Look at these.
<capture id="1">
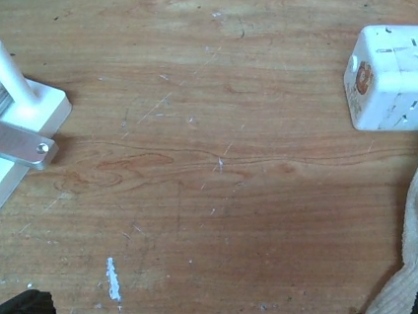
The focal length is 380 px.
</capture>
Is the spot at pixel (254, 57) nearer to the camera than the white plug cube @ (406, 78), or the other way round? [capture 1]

The white plug cube @ (406, 78).

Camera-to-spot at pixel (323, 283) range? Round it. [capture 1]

23 cm.

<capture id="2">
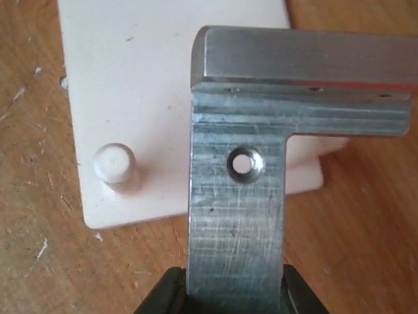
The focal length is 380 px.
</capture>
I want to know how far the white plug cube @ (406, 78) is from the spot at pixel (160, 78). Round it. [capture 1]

18 cm.

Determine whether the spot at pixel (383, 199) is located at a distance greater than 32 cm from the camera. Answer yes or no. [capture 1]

No.

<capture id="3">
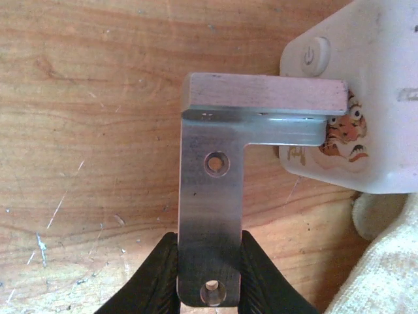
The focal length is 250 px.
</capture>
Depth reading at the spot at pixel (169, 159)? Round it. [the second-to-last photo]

19 cm.

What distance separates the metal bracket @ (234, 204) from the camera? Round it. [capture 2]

7 cm.

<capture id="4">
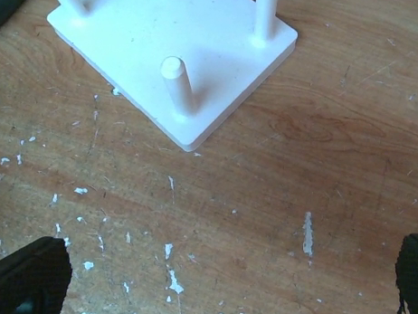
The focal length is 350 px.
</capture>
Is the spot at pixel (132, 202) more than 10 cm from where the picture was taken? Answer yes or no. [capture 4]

Yes.

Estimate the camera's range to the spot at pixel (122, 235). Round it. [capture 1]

25 cm.

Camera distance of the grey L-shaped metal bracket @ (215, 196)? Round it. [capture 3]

8 cm.

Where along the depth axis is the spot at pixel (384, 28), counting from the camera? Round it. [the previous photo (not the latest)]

6 cm.

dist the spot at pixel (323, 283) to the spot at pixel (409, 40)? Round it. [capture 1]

17 cm.

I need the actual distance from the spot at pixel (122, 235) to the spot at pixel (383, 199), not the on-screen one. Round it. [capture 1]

18 cm.

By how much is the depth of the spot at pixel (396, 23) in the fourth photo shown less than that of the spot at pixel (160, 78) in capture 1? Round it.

5 cm.

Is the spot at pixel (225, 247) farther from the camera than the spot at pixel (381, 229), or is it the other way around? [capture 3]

The spot at pixel (381, 229).

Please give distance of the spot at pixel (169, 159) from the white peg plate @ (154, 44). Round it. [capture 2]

6 cm.

